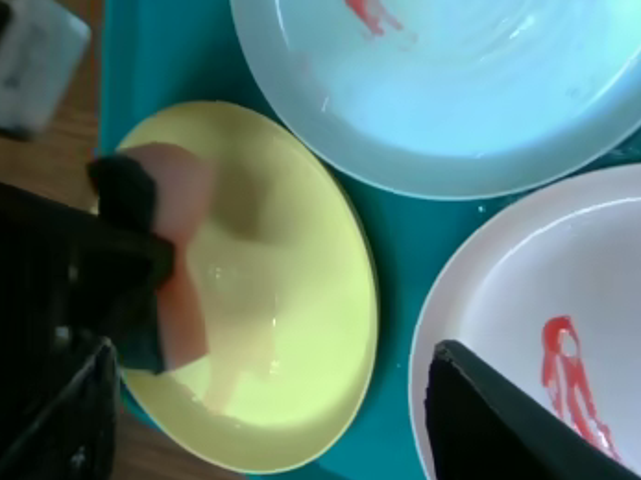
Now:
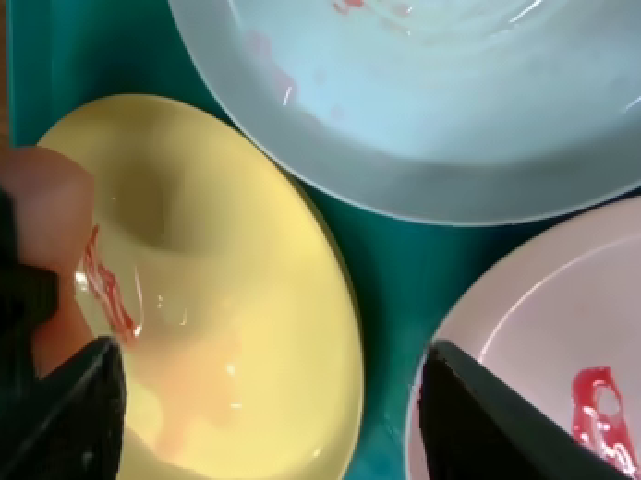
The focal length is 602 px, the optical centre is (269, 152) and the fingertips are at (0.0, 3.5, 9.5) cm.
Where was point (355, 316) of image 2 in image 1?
[375, 290]
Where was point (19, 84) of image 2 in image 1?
[110, 95]
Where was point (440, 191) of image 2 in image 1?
[441, 176]
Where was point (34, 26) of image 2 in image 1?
[123, 49]
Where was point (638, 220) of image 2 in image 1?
[586, 195]
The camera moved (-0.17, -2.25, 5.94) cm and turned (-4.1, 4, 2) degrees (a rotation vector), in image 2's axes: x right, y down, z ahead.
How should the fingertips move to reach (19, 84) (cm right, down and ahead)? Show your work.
Match in image 1: (110, 95)
Lens distortion: small
With the camera's turn undone = (110, 95) rotated by (4.1, -4, -2) degrees = (60, 56)
Disparity in x = 60 - 19 = 41 px
Pixels from centre = 60 - 269 = -209 px
Depth = (focal length * move right - pixels from centre * move ahead) / disparity = (602 * (-0.17) - (-209) * 5.94) / 41 = (-102.34 - (-1241.46)) / 41 = 1139.12 / 41 = 27.8 cm
Right of the camera = (x - centre x) * depth / focal length = (19 - 269) * 27.8 / 602 = -11.5 cm
Down from the camera = (y - centre y) * depth / focal length = (84 - 152) * 27.8 / 602 = -3.1 cm
Offset = (right, down, depth) - fingertips = (-11.5, -3.1, 27.8) - (0.0, 3.5, 9.5) = (-11.5, -6.6, 18.3) cm
Is that point where the fingertips would close? no
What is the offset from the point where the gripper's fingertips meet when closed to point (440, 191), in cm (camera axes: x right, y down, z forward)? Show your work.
Match in image 1: (441, 176)
Lens distortion: small
With the camera's turn undone = (441, 176) rotated by (4.1, -4, -2) degrees = (396, 128)
Disparity in y = 128 - 191 = -63 px
Pixels from centre = 128 - 152 = -24 px
Depth = (focal length * move down - pixels from centre * move ahead) / disparity = (602 * (-2.25) - (-24) * 5.94) / (-63) = (-1354.5 - (-142.56)) / (-63) = -1211.94 / (-63) = 19.2 cm
Right of the camera = (x - centre x) * depth / focal length = (440 - 269) * 19.2 / 602 = 5.5 cm
Down from the camera = (y - centre y) * depth / focal length = (191 - 152) * 19.2 / 602 = 1.2 cm
Offset = (right, down, depth) - fingertips = (5.5, 1.2, 19.2) - (0.0, 3.5, 9.5) = (5.5, -2.3, 9.7) cm
Is that point where the fingertips would close? no
